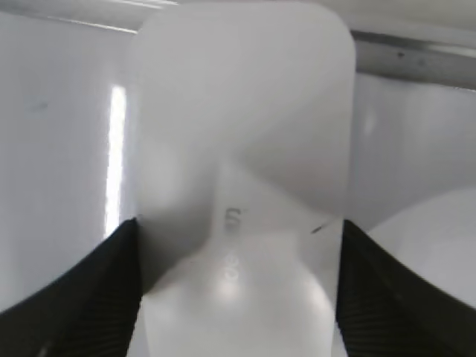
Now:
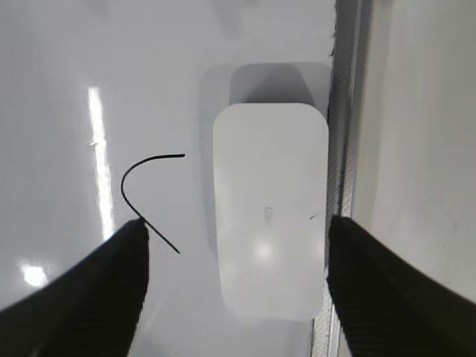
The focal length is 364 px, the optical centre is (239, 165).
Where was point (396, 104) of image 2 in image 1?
out of view
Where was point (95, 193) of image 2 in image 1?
out of view
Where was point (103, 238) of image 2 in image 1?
out of view
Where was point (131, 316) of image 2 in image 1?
on the gripper
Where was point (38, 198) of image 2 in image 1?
out of view
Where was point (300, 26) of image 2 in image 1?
out of view
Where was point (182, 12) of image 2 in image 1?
out of view
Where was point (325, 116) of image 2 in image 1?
out of view
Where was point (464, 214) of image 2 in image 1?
out of view
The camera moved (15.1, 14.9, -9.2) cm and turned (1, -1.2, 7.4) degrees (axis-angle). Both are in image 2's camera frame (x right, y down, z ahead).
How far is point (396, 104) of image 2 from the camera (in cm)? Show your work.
Same point in image 1: out of view, so can't triangulate
Depth ≈ 20.1 cm
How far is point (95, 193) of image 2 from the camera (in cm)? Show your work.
Same point in image 1: out of view, so can't triangulate
Depth ≈ 25.5 cm
